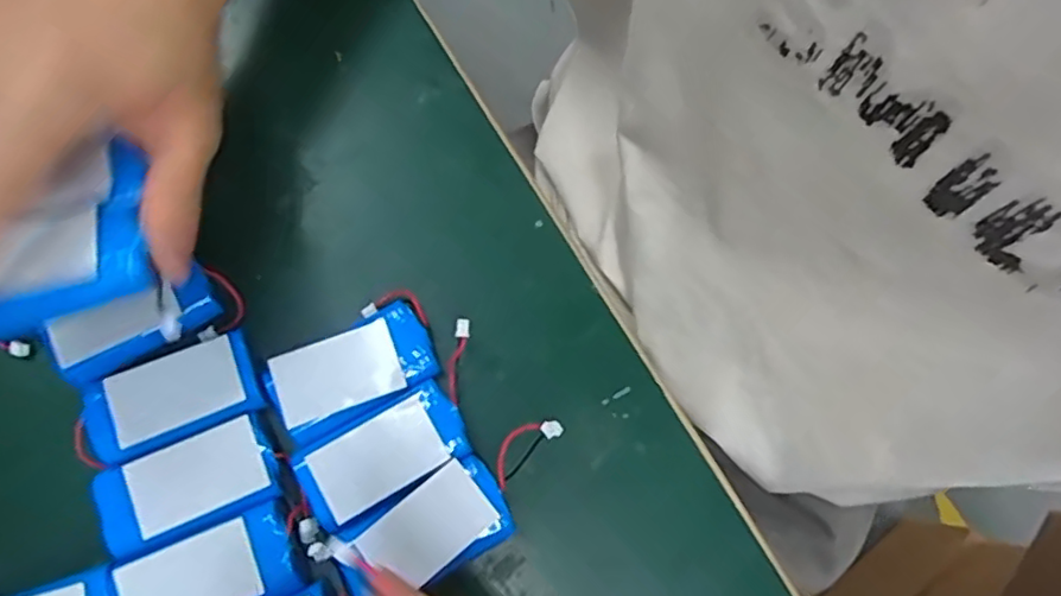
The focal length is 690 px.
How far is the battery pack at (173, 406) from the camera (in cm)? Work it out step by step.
Edges: (85, 430), (253, 367)
True span ≈ 7.4 cm
Span in the image = √((253 - 85)² + (430 - 367)²) = 179 px
Distance = focal length · true span / span in the image = 690 · 7.4 / 179 = 28.5 cm
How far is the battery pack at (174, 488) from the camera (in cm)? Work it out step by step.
Edges: (100, 521), (273, 452)
True span ≈ 7.4 cm
Span in the image = √((273 - 100)² + (521 - 452)²) = 186 px
Distance = focal length · true span / span in the image = 690 · 7.4 / 186 = 27.5 cm
